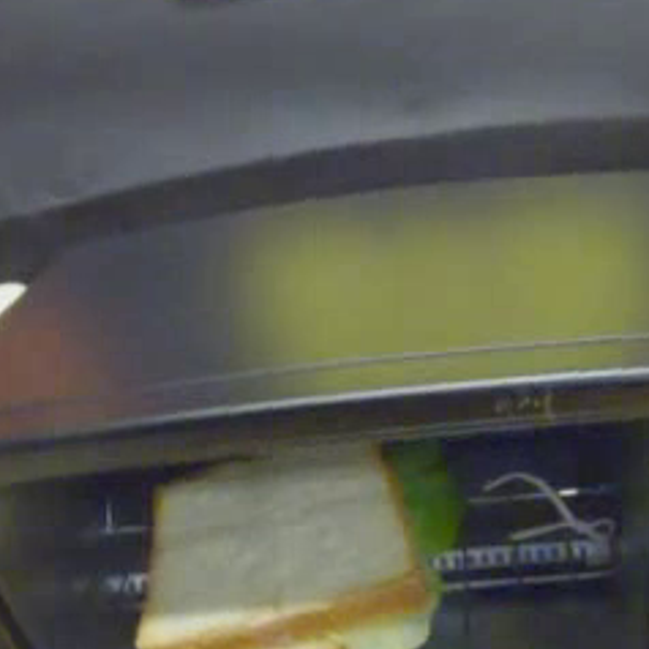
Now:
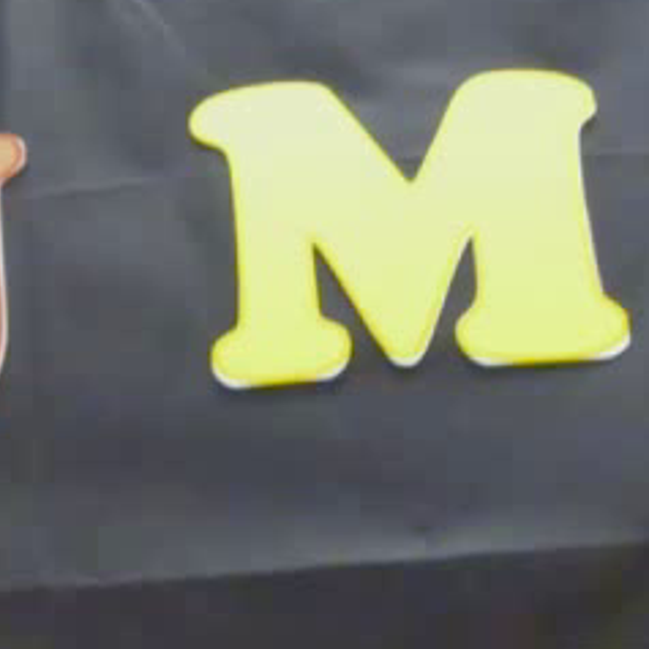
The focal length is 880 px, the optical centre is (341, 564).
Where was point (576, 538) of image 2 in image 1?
[592, 123]
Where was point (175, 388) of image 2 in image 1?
[130, 6]
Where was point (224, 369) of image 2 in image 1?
out of view
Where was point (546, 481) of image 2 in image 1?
[550, 64]
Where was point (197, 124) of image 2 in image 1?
out of view
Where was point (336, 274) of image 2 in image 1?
out of view
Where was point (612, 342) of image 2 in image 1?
out of view
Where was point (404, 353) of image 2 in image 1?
out of view
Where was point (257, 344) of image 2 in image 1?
out of view
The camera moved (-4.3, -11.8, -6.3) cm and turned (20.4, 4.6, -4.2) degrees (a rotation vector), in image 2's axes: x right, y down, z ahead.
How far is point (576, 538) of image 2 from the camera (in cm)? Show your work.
Match in image 1: (592, 123)
Lens distortion: too large to triangulate
Depth by eye ≈ 72.2 cm
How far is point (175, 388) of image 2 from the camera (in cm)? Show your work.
Match in image 1: (130, 6)
Lens distortion: too large to triangulate
Depth by eye ≈ 71.1 cm
